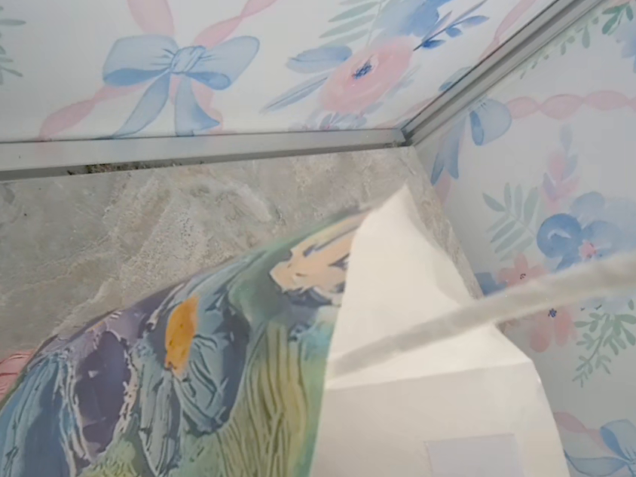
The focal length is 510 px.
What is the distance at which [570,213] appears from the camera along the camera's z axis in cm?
76.4

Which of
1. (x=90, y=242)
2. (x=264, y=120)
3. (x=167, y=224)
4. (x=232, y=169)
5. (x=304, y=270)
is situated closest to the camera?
(x=304, y=270)

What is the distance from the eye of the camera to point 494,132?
2.672 feet

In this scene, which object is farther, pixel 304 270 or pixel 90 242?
pixel 90 242

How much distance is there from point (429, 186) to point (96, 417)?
72.3cm

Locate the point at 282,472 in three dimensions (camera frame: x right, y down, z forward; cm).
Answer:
(-0.7, 4.0, 8.6)

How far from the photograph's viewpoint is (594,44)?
2.385 ft

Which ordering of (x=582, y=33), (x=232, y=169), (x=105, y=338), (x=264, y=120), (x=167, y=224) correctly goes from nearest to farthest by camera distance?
(x=105, y=338), (x=167, y=224), (x=232, y=169), (x=264, y=120), (x=582, y=33)

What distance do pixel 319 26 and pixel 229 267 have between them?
0.409 m

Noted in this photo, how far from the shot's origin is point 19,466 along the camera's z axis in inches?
5.48

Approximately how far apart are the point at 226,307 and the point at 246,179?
16.60 inches

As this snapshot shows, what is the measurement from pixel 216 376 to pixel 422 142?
801 mm

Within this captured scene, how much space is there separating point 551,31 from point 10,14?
2.189ft

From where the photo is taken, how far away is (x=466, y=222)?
0.856m

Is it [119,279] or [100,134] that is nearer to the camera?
[119,279]

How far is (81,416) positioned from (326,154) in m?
0.544

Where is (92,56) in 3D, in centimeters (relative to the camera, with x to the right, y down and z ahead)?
(-16.4, -11.9, 37.1)

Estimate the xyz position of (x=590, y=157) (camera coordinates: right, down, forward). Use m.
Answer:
(0.364, -0.094, 0.742)

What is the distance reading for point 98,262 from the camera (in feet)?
1.236

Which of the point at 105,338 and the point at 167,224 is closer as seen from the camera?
the point at 105,338

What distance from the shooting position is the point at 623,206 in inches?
28.54

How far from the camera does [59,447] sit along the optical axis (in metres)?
0.132

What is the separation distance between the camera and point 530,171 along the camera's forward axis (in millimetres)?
789
